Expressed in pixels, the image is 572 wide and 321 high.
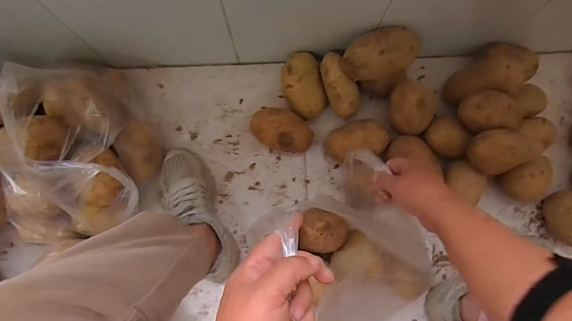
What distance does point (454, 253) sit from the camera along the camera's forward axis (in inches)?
13.07

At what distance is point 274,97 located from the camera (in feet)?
2.27

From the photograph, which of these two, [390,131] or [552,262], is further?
[390,131]

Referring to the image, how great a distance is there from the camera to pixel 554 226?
625 millimetres

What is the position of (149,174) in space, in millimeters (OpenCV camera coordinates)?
(-241, 25, 608)

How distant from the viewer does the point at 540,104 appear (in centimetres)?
63.4

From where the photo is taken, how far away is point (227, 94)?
27.08 inches

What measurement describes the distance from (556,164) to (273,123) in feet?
1.82

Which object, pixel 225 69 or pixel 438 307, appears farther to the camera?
pixel 225 69

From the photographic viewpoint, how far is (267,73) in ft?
2.30

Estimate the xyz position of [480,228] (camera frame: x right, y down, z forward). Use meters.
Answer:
(0.177, 0.062, 0.314)

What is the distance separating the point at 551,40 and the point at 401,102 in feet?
1.15

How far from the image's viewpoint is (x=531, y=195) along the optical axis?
24.48 inches

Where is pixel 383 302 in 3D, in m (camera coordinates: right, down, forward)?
(0.170, 0.248, 0.597)

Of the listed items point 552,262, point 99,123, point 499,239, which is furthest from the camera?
point 99,123

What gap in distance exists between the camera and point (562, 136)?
0.69 m

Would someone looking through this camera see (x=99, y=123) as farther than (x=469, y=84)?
No

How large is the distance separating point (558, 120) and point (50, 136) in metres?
0.93

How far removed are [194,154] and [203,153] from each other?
0.03 metres

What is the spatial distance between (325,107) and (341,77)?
0.220ft

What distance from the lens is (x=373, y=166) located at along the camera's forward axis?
47.1 cm

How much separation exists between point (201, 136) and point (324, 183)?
25.7 centimetres

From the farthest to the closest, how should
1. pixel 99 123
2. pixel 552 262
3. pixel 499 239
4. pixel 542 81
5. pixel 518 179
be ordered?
pixel 542 81 → pixel 518 179 → pixel 99 123 → pixel 499 239 → pixel 552 262
